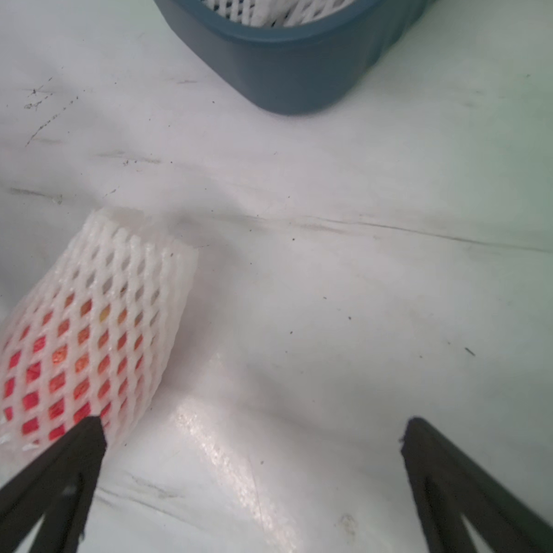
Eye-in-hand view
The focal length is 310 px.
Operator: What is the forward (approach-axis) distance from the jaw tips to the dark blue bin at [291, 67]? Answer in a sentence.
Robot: Moving straight along its axis, the tool tip reaches the level of the dark blue bin after 9.2 cm.
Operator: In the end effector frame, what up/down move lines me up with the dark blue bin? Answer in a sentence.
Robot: In tool coordinates, the vertical delta from the gripper's pointing axis to the dark blue bin is 9.9 cm up.
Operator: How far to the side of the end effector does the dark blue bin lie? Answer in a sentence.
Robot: The left/right displacement of the dark blue bin relative to the tool tip is 1.6 cm to the right.
